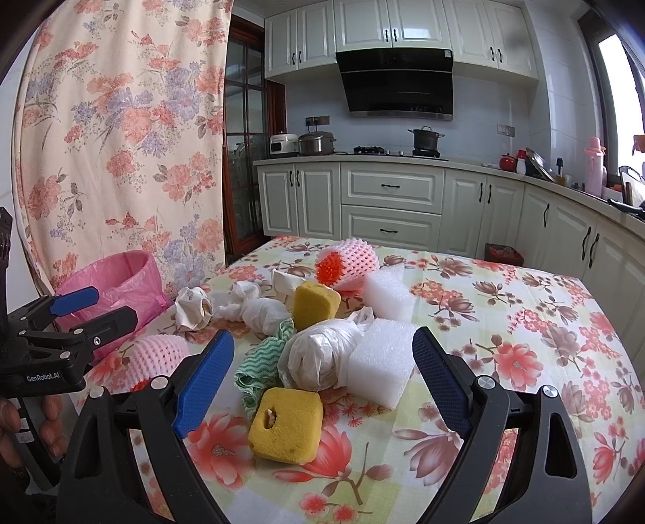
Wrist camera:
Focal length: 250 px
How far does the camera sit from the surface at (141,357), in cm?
I'd say 17.9 centimeters.
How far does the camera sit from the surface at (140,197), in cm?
I'd say 50.8 centimeters.
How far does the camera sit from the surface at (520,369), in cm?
I'd say 21.1 centimeters.
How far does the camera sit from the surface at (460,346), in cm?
I'd say 26.5 centimeters.
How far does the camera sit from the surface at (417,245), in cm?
I'd say 170.5 centimeters.
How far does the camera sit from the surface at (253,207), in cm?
I'd say 235.8 centimeters.
